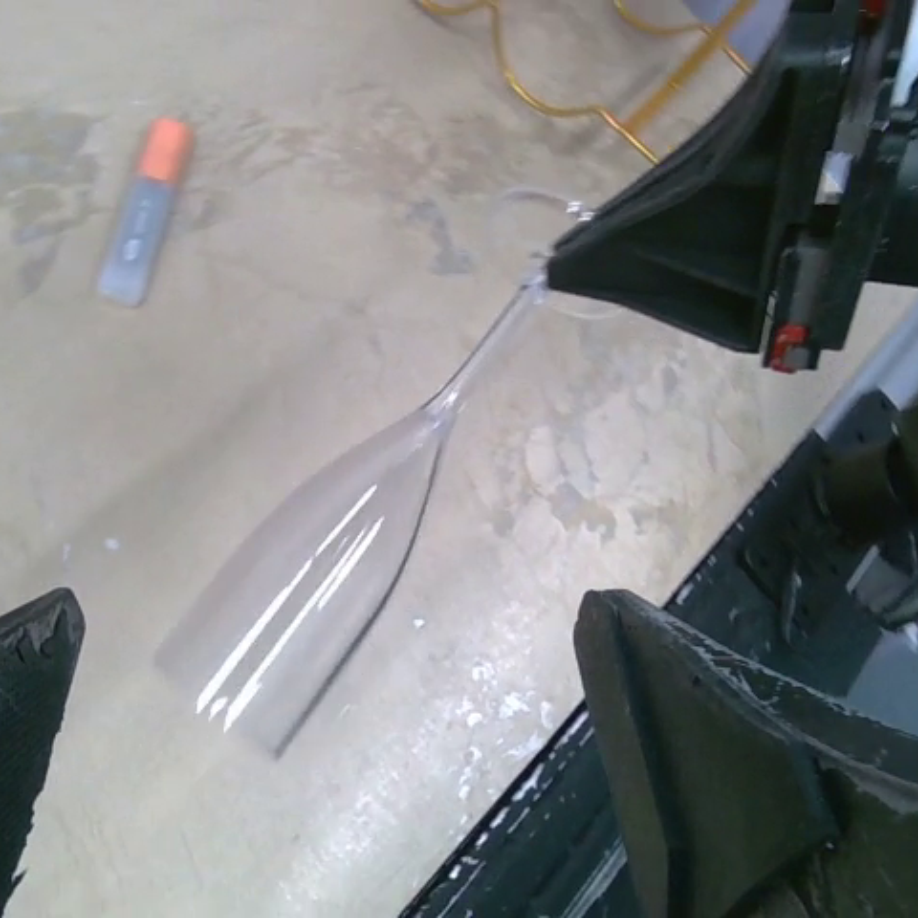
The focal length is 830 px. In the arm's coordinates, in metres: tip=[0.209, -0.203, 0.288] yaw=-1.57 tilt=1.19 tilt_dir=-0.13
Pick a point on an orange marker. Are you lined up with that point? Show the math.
Orange marker: pixel (148, 199)
Where the gripper would land if it went straight down: (188, 698)
Offset right in the picture ~ -0.046 m
Offset up in the picture ~ 0.261 m
Picture right, in the arm's axes = (cos(yaw), sin(yaw)) = (cos(-1.57), sin(-1.57)) = (0.001, -1.000)
Picture up, in the arm's axes = (-sin(yaw), cos(yaw)) = (1.000, 0.001)
Move = offset right * picture right + offset up * picture up = -0.046 * (0.001, -1.000) + 0.261 * (1.000, 0.001) = (0.261, 0.046) m
Goal = tip + move = (0.209, -0.203) + (0.261, 0.046) = (0.470, -0.157) m
Length of the move = sqrt(0.261**2 + 0.046**2) = 0.265 m
Lined up (within 0.02 m)? 0.265 >= 0.02, so no
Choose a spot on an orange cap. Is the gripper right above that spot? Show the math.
Orange cap: pixel (165, 152)
Where the gripper would land if it went straight down: (188, 698)
Offset right in the picture ~ -0.041 m
Offset up in the picture ~ 0.292 m
Picture right, in the arm's axes = (cos(yaw), sin(yaw)) = (cos(-1.57), sin(-1.57)) = (0.001, -1.000)
Picture up, in the arm's axes = (-sin(yaw), cos(yaw)) = (1.000, 0.001)
Move = offset right * picture right + offset up * picture up = -0.041 * (0.001, -1.000) + 0.292 * (1.000, 0.001) = (0.292, 0.041) m
Goal = tip + move = (0.209, -0.203) + (0.292, 0.041) = (0.501, -0.162) m
Length of the move = sqrt(0.292**2 + 0.041**2) = 0.295 m
Lined up (within 0.02 m)? 0.295 >= 0.02, so no
